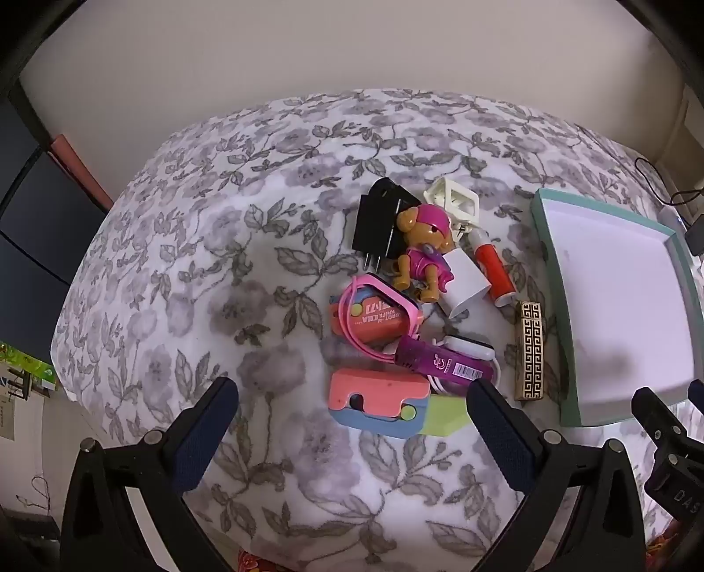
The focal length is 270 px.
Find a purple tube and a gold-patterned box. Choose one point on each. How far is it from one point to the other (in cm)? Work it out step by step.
Purple tube: at (440, 360), depth ≈ 16.9 cm
Gold-patterned box: at (530, 352), depth ≈ 17.1 cm
Offset in the image plane ≈ 7.8 cm
Depth offset = 17.1 - 16.9 = 0.2 cm
Total distance = √(offset in the image plane² + depth offset²) = √(7.8² + 0.2²) = 7.8 cm
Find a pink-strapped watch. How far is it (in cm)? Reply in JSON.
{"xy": [374, 317], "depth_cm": 19.9}
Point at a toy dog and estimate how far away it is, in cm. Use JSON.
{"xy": [422, 251], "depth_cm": 18.4}
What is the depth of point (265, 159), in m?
0.350
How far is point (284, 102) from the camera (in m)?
0.446
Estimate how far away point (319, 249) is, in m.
0.259
